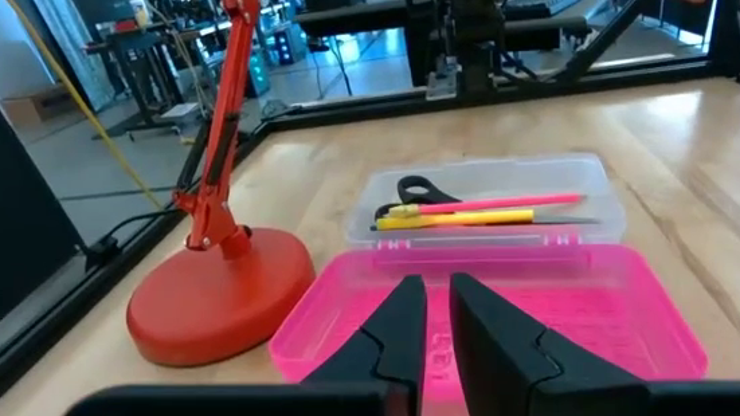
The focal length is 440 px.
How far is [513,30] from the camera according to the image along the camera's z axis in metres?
0.920

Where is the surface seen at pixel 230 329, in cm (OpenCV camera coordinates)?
(-9.6, 8.4, 30.3)

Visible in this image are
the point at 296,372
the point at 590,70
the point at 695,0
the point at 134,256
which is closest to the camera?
the point at 296,372

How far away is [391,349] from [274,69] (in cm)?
554.6

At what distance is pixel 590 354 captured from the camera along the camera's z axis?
0.064 metres

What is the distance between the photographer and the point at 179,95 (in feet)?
13.476

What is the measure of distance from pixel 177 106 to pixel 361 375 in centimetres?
449.7

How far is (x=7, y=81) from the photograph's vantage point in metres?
4.331

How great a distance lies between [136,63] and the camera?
3.892 metres

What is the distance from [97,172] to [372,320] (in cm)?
412.6

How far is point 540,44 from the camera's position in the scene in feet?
3.078

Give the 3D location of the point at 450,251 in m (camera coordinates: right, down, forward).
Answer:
(0.058, 0.031, 0.308)

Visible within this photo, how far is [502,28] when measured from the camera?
647mm

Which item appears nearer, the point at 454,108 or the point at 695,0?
the point at 454,108

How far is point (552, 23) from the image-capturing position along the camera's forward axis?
2.918 feet

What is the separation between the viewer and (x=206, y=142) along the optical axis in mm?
359

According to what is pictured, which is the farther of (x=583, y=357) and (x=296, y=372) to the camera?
(x=296, y=372)

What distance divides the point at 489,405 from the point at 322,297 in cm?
23.6

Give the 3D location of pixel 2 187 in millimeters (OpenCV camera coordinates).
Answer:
(-1690, -95, 2074)

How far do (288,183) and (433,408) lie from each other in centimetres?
38.2

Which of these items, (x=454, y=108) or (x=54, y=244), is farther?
(x=54, y=244)

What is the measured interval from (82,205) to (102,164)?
88.1 centimetres

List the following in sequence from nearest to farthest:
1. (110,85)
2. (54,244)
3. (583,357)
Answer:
(583,357), (54,244), (110,85)
